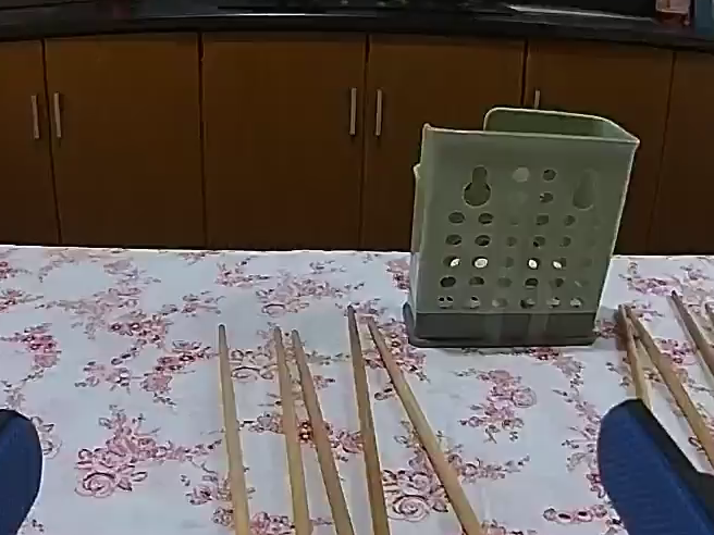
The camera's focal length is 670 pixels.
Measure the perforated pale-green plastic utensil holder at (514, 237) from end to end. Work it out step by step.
Physical span ≈ 15.5 cm
Edge pixels: (510, 348), (530, 109)
Apparent span = √((530 - 510)² + (348 - 109)²) = 240 px
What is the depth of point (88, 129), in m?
1.50
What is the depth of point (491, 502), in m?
0.28
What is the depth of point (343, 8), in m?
1.50
